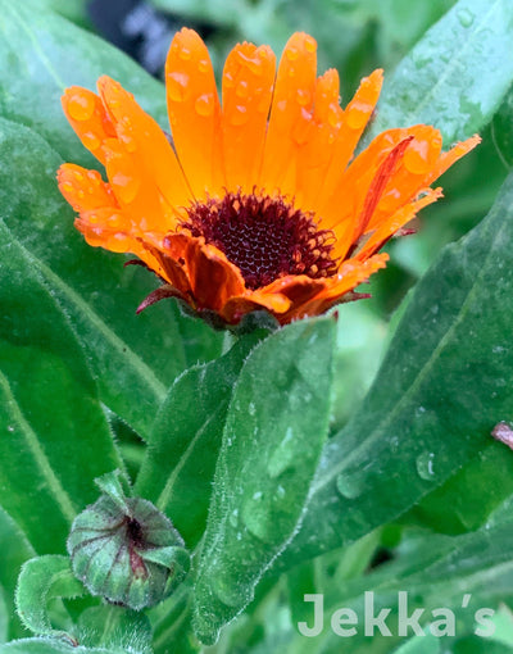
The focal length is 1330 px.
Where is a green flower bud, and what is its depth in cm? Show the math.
Position in the image: (126, 549)
Opposite edges: (92, 504), (164, 598)
Span in the image = √((164 - 92)² + (598 - 504)²) = 118 px
Physical span ≈ 1.3 cm
Distance from the camera = focal length × physical span / span in the image = 1330 × 1.3 / 118 = 14.7 cm
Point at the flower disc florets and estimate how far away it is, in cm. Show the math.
Position in the image: (263, 236)
Opposite edges: (187, 210), (335, 262)
Span in the image = √((335 - 187)² + (262 - 210)²) = 157 px
Physical span ≈ 2.2 cm
Distance from the camera = focal length × physical span / span in the image = 1330 × 2.2 / 157 = 18.6 cm
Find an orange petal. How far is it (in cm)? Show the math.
Position in the image: (195, 112)
Opposite edges: (184, 27), (204, 195)
Span in the image = √((204 - 184)² + (195 - 27)²) = 169 px
Physical span ≈ 2.2 cm
Distance from the camera = focal length × physical span / span in the image = 1330 × 2.2 / 169 = 17.3 cm
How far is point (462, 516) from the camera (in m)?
0.169
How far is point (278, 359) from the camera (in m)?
0.136
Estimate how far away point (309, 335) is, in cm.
13.2
